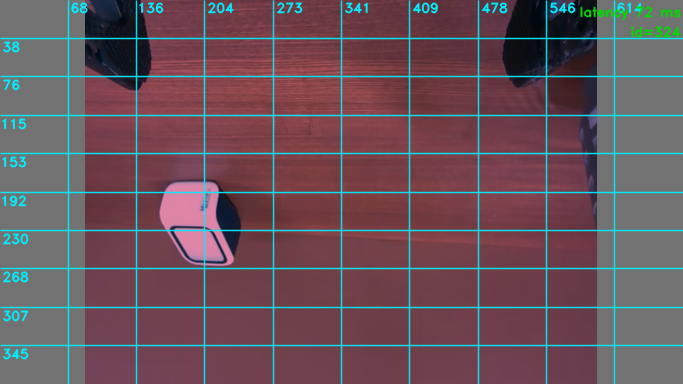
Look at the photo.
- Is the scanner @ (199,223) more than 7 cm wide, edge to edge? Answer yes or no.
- Yes
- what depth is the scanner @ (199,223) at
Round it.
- The camera is 48 cm from the scanner @ (199,223).
